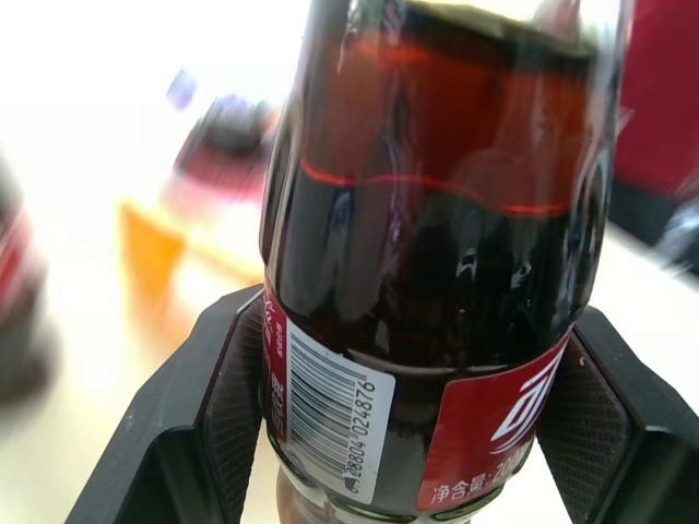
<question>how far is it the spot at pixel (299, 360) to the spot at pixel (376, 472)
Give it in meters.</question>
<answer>About 0.021 m.</answer>
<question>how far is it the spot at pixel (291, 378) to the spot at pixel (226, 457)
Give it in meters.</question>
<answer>About 0.016 m.</answer>
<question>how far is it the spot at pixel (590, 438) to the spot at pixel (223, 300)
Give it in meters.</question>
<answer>About 0.065 m.</answer>
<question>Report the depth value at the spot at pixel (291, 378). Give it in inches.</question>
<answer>2.5 in, roughly.</answer>
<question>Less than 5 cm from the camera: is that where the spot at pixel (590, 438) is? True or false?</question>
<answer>False.</answer>
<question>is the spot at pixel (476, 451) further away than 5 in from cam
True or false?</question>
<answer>False.</answer>
